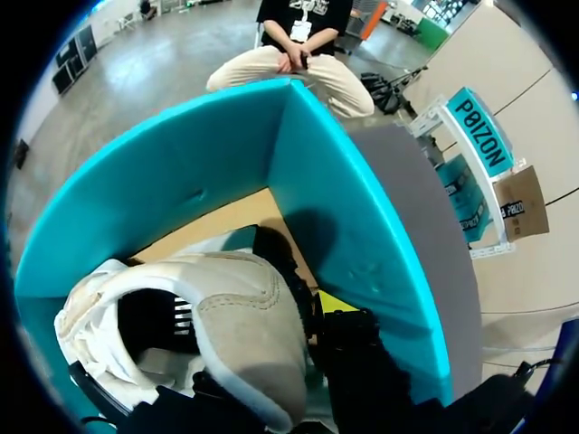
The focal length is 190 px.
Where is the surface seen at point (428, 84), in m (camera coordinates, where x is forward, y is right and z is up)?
(1.200, 1.257, 1.375)

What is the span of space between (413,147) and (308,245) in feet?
1.001

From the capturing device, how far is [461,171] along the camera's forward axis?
741mm

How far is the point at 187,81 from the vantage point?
1.126 meters

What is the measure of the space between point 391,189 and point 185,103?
0.903 feet

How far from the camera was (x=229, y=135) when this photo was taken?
0.313 ft

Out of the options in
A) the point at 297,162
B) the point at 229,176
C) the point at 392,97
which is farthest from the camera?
the point at 392,97

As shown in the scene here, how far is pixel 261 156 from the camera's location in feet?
0.457

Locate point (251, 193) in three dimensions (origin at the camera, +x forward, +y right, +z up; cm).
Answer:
(19.7, -5.5, 3.0)

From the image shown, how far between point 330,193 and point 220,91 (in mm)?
77

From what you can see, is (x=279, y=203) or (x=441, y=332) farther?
(x=279, y=203)

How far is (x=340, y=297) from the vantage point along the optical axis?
15.4cm

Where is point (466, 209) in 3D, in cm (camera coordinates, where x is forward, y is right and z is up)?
(73.0, 87.0, 7.0)

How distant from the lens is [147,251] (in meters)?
0.154

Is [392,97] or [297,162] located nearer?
[297,162]

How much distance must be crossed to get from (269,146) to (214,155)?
41 millimetres

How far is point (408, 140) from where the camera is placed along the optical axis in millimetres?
308

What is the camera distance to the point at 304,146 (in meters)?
0.099

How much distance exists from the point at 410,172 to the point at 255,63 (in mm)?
780

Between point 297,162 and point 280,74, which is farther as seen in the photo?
point 280,74

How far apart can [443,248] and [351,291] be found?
25.6 centimetres

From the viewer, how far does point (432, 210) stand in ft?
0.918

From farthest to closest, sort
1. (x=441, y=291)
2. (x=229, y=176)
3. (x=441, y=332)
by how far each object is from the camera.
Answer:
(x=441, y=291) > (x=229, y=176) > (x=441, y=332)
